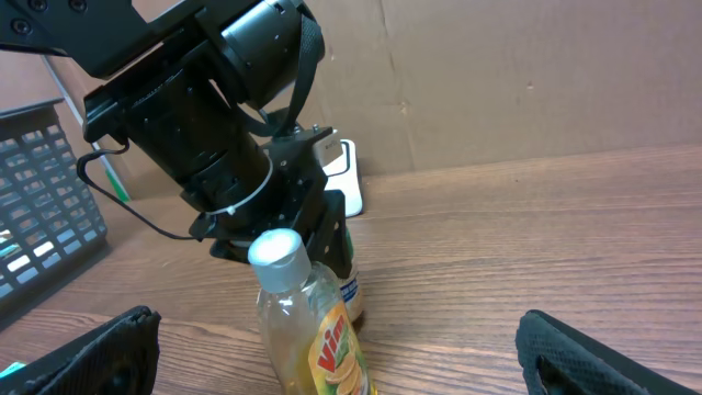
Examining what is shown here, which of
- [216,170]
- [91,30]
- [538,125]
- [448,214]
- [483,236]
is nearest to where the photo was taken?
[91,30]

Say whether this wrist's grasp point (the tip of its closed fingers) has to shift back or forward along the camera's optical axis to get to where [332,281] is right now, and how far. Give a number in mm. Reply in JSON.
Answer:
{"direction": "forward", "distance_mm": 111}

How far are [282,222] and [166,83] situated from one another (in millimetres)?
104

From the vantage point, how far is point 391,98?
595mm

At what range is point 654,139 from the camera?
0.497 metres

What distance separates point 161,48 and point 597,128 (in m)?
0.564

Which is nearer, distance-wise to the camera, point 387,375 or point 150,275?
point 387,375

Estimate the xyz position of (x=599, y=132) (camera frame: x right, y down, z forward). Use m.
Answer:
(0.367, -0.093, 0.514)

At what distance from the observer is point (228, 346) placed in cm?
36.7

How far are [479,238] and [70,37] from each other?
40.0cm

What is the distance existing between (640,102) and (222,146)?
0.554 meters

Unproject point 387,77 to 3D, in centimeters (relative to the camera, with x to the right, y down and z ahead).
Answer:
(6.5, -19.3, 57.9)

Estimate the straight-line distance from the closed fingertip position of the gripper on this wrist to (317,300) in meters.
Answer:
0.101

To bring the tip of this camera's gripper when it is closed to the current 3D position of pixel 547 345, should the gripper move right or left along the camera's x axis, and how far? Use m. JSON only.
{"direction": "right", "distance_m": 0.046}

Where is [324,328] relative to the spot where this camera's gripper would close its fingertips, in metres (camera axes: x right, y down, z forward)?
(-0.013, 0.037, 0.099)

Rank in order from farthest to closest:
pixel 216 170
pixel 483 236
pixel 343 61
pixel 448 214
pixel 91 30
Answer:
pixel 343 61
pixel 448 214
pixel 483 236
pixel 216 170
pixel 91 30

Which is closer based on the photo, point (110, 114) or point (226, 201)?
point (110, 114)

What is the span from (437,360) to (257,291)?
9.35 inches

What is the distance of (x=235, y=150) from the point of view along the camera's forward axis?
0.708 feet

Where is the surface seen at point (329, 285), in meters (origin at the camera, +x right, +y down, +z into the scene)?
(-0.010, 0.051, 0.200)

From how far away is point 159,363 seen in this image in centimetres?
36.9

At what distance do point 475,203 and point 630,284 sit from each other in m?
0.207

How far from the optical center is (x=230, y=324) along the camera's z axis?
396 mm

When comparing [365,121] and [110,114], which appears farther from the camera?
[365,121]

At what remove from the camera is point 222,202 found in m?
0.225

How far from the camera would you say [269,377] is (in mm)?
318

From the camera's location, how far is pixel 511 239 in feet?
1.314
